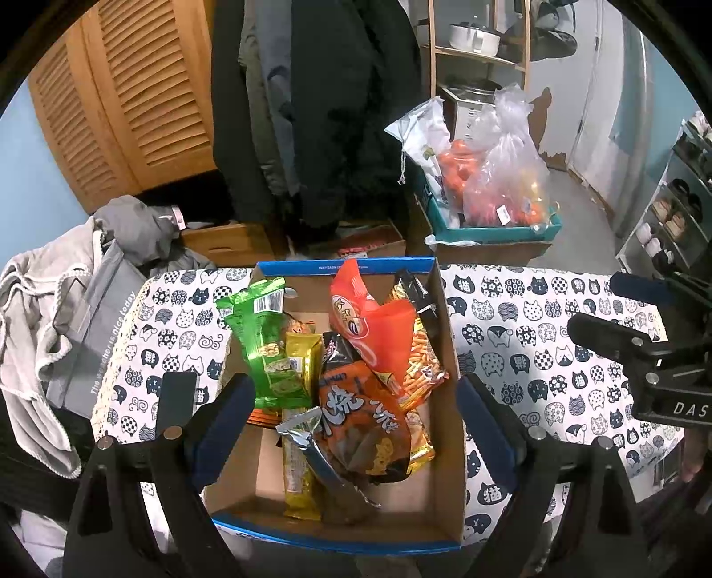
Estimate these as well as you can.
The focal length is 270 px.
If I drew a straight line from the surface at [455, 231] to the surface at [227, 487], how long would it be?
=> ~574 mm
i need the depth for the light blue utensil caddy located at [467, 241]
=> not in this picture
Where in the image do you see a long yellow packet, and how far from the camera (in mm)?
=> [303, 471], 244 mm
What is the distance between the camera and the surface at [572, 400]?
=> ~303 mm
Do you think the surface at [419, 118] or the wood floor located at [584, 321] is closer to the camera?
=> no wood floor visible
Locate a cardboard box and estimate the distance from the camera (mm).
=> [450, 356], 253 mm
